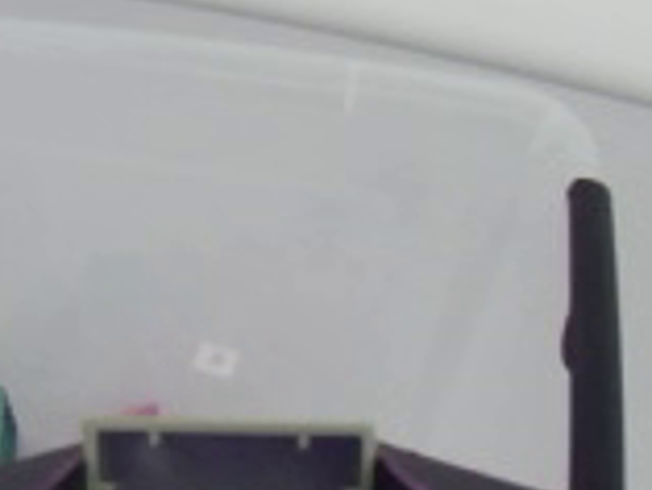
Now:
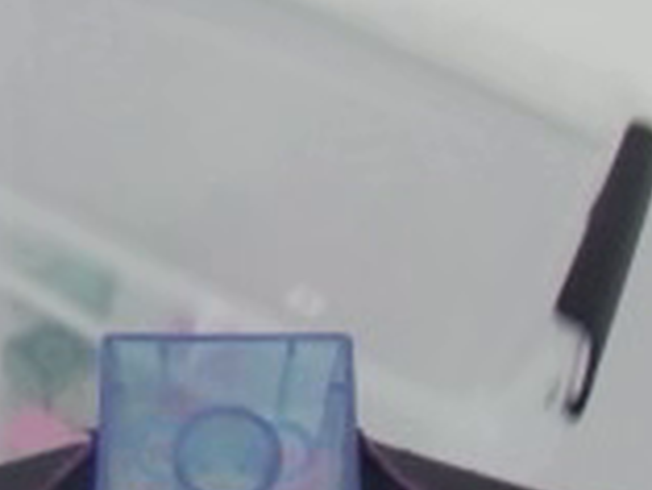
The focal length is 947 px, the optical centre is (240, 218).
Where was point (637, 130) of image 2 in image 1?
[581, 186]
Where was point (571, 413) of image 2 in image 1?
out of view
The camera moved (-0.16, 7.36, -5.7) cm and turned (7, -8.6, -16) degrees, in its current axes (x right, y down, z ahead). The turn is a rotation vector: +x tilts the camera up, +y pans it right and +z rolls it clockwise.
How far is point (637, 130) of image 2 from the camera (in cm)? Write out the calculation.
In image 1: (581, 186)
Lens distortion: too large to triangulate
Depth ~ 26.3 cm
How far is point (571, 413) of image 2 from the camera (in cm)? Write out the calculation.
In image 1: out of view, so can't triangulate
Depth ~ 19.4 cm
